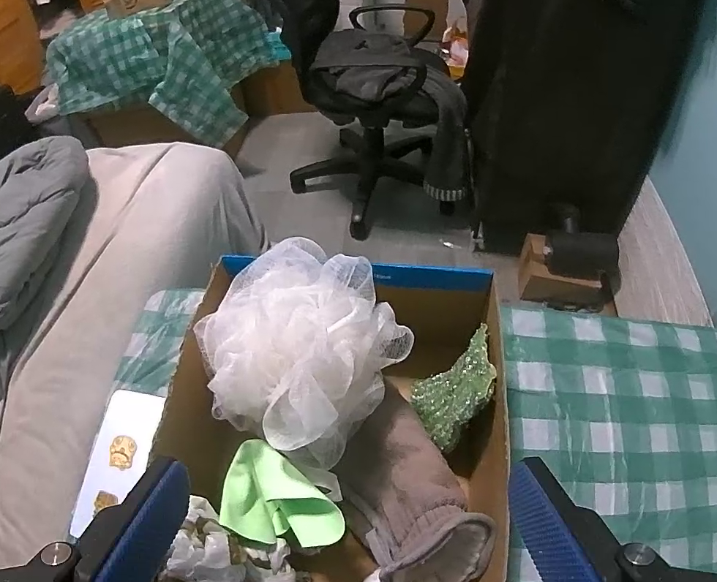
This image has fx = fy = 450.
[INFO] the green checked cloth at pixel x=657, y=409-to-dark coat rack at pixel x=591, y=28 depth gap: 40.9 cm
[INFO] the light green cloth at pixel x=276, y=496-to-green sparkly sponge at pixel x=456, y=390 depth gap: 6.8 cm
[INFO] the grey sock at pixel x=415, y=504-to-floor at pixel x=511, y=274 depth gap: 110.8 cm
